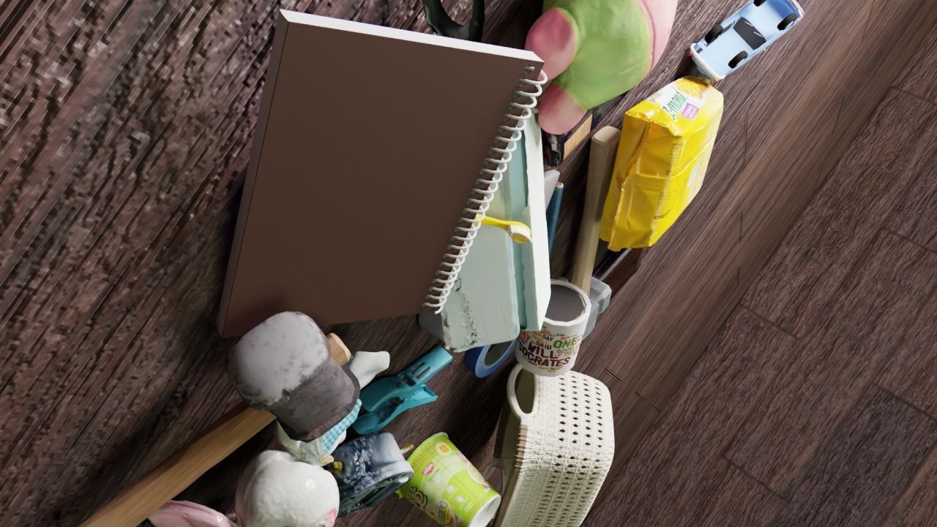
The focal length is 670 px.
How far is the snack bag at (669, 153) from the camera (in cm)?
77.9
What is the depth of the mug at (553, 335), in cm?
79.6
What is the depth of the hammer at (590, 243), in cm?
83.2
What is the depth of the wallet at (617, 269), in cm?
102.6
